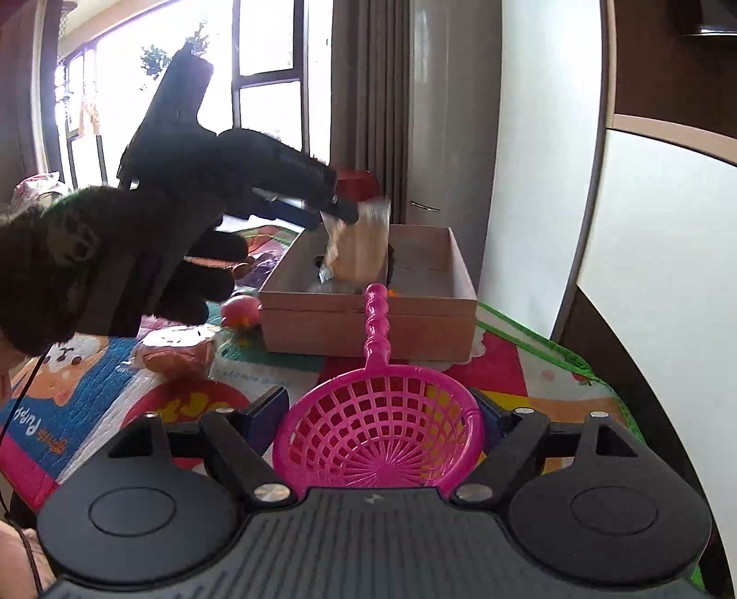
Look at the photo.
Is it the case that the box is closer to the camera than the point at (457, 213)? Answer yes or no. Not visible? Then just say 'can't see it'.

yes

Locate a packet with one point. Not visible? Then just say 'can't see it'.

(178, 352)

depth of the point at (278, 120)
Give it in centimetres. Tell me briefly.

Somewhere near 277.7 centimetres.

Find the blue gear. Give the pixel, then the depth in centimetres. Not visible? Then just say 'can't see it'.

can't see it

